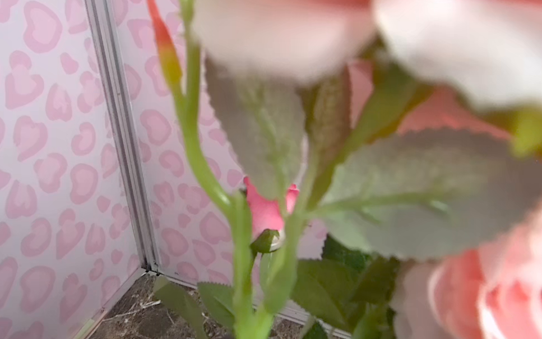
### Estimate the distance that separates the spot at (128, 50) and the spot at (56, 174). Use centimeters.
24.2 cm

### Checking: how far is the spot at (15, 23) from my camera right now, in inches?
20.3 in

